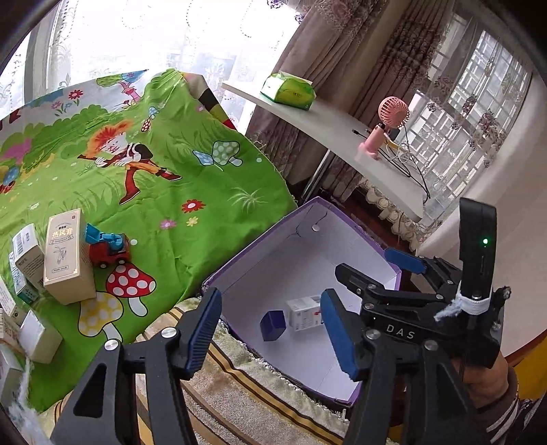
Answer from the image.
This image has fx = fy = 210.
[INFO] the spot at (238, 383) distance to camera: 4.9 in
[INFO] the spot at (353, 205) distance to camera: 67.0 in
[INFO] the spot at (126, 262) distance to camera: 8.4 in
[INFO] the spot at (411, 263) distance to camera: 7.9 in
[INFO] the spot at (269, 84) distance to camera: 19.5 in
[INFO] the spot at (423, 124) distance to camera: 44.9 in
[INFO] sensor-to-spot at (130, 129) distance: 13.6 in
[INFO] distance the spot at (423, 124) to the spot at (126, 262): 73.8 in
